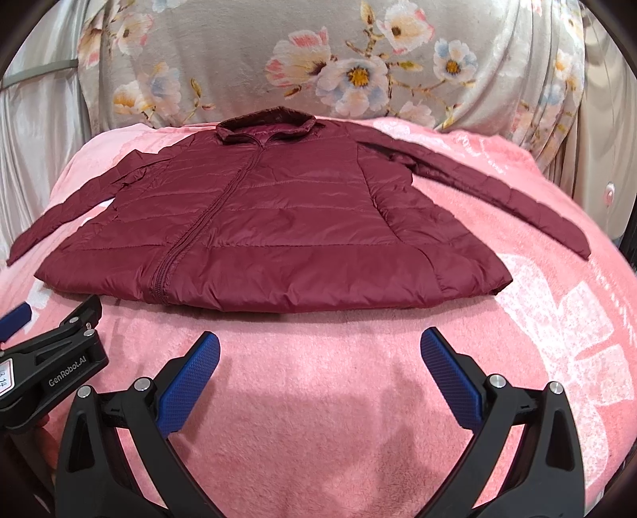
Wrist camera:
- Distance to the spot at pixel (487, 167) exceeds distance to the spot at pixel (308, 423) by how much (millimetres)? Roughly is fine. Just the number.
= 407
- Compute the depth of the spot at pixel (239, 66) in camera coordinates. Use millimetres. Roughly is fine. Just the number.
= 479
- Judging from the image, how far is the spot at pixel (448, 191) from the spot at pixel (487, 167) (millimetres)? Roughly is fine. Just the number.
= 377
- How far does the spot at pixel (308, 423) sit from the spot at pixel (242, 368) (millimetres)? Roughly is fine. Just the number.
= 53
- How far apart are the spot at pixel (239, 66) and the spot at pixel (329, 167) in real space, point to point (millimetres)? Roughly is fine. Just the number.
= 470
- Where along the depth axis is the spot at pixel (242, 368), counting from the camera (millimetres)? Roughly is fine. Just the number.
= 137
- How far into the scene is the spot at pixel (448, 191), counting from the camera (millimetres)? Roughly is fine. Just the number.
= 311
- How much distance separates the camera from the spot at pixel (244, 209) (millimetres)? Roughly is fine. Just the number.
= 242
